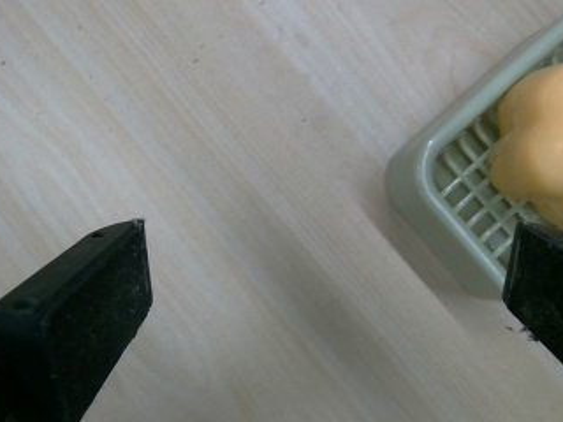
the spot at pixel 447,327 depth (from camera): 177 mm
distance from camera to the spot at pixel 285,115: 180 mm
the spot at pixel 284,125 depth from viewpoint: 180 mm
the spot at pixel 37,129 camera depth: 177 mm
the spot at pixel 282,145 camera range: 180 mm
